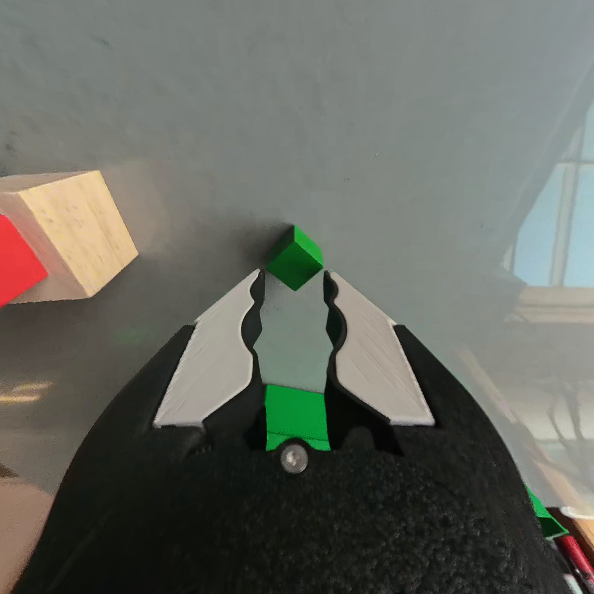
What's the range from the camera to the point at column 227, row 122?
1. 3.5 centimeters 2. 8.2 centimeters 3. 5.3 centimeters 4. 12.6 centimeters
4. 12.6 centimeters
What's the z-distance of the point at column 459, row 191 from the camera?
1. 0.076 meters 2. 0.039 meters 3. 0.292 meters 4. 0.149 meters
4. 0.149 meters
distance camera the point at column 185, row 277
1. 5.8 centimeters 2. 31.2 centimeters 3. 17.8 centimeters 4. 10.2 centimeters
3. 17.8 centimeters
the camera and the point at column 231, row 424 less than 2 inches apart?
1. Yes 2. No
2. No
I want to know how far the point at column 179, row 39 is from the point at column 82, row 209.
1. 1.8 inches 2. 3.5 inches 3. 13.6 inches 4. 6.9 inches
2. 3.5 inches
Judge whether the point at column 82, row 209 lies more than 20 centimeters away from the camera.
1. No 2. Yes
1. No
